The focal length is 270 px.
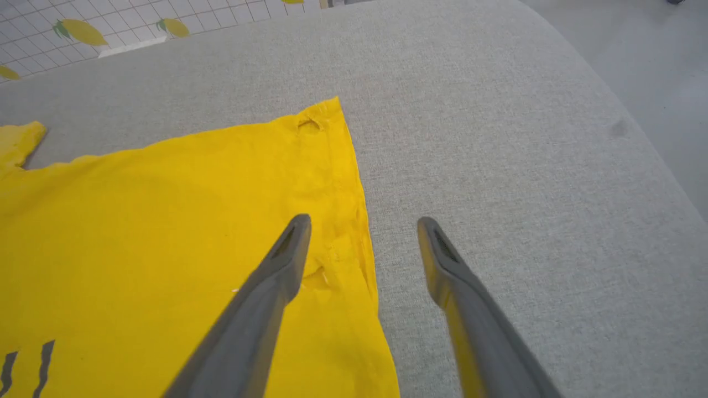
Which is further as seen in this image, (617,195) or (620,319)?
(617,195)

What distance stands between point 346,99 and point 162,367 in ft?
0.789

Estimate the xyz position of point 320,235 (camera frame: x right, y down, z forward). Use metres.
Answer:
(-0.023, 0.026, 0.185)

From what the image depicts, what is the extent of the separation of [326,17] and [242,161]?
0.234 m

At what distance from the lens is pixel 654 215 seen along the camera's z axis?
191mm

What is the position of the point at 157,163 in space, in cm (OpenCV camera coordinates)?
(-16.8, -2.9, 22.9)

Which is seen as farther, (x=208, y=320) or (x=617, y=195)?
(x=617, y=195)

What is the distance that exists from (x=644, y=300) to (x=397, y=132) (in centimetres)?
20.1

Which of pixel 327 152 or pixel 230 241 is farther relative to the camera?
pixel 327 152

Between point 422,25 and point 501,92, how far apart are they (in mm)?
130

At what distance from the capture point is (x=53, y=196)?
221 millimetres

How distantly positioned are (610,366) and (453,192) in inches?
5.46

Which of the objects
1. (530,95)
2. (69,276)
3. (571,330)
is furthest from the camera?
(530,95)

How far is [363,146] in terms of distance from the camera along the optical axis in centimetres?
22.5

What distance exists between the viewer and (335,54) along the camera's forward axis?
0.289 meters

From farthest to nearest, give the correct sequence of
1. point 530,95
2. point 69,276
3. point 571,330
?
point 530,95 > point 69,276 > point 571,330

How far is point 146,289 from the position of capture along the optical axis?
0.182m

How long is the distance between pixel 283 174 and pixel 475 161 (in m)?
0.150

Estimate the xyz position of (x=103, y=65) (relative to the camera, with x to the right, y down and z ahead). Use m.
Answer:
(-0.315, -0.166, 0.329)

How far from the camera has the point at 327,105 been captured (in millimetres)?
238

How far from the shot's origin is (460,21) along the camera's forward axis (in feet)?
1.021

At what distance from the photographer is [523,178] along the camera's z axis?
0.207 meters

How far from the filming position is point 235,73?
28.6cm
